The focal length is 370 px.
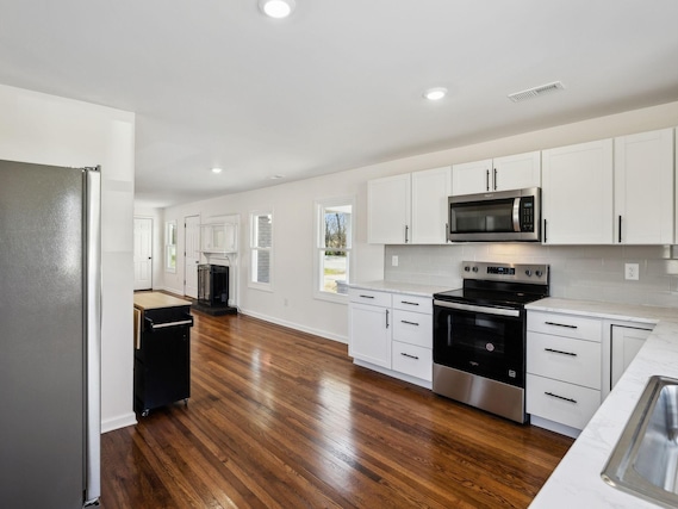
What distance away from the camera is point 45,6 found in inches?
60.1

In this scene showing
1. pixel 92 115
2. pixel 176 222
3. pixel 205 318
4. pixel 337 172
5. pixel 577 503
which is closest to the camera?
pixel 577 503

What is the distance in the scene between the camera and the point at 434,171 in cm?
357

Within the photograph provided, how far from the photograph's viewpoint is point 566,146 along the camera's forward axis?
297 cm

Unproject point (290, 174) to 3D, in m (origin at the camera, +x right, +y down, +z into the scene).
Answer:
(-0.69, -1.12, 5.14)

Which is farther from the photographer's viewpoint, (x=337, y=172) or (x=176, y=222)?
(x=176, y=222)

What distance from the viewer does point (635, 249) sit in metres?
2.81

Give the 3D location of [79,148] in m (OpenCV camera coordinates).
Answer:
(-1.80, -0.73, 2.47)

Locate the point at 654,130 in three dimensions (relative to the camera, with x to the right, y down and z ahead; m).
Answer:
(2.11, -0.83, 2.56)

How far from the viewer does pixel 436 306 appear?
3.23 meters

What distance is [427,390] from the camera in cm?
343

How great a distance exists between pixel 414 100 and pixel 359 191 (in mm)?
2225

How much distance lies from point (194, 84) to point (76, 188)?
46.7 inches

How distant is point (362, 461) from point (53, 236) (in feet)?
6.75

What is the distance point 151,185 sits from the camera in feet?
19.8

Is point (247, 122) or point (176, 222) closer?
point (247, 122)

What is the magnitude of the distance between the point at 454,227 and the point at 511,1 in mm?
2028

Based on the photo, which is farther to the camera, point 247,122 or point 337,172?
point 337,172

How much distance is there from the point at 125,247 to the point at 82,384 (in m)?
1.45

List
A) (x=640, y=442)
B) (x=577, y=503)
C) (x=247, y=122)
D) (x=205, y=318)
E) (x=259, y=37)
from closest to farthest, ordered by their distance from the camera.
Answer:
(x=577, y=503) < (x=640, y=442) < (x=259, y=37) < (x=247, y=122) < (x=205, y=318)

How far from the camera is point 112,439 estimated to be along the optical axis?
2496 millimetres

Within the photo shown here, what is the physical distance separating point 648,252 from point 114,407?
4.08 metres

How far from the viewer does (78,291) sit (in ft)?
4.77
